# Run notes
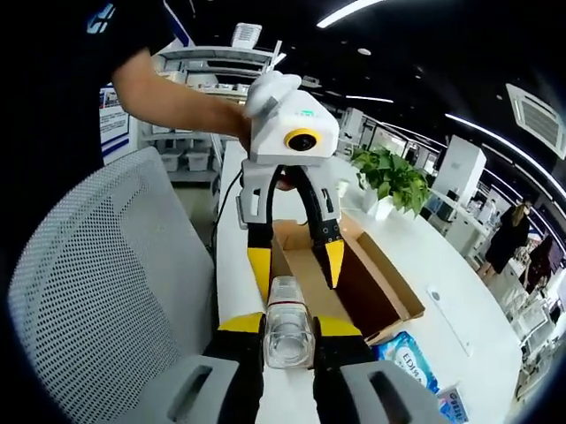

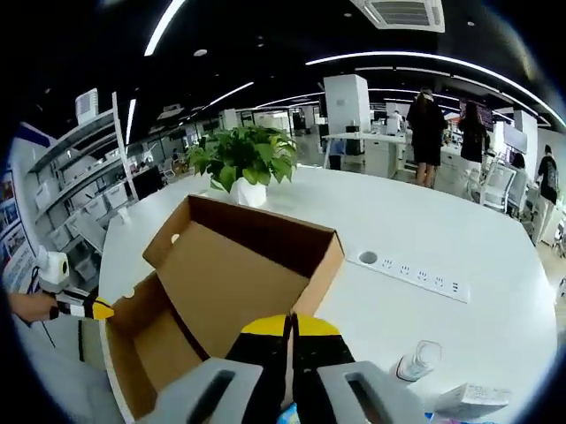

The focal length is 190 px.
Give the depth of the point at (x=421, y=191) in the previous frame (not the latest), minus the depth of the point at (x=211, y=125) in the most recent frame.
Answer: -5.319 meters.
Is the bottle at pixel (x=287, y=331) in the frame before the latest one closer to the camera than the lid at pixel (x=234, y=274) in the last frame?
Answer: Yes.
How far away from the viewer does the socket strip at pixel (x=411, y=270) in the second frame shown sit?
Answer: 0.327 meters.
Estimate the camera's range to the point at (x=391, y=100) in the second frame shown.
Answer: 4.714 meters.
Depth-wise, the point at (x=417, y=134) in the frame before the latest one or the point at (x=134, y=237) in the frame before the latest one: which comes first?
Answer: The point at (x=134, y=237) in the frame before the latest one.
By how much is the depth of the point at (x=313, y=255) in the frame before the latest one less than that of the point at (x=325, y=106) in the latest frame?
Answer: 4.286 meters.
